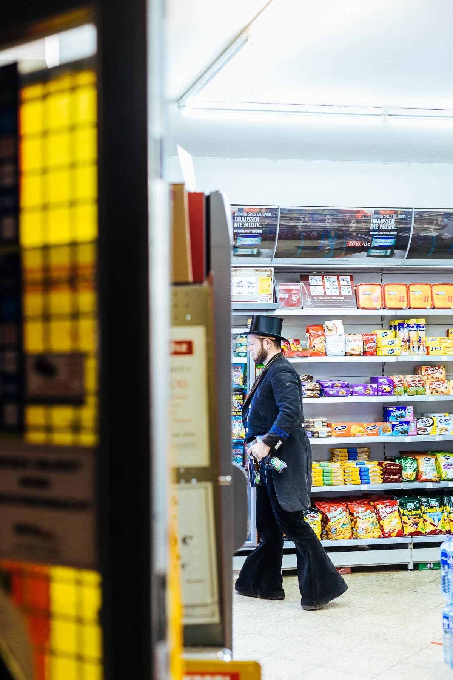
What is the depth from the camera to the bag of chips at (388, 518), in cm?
566.8
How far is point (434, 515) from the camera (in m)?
5.76
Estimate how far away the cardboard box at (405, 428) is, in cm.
586.3
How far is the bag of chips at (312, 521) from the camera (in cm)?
555.5
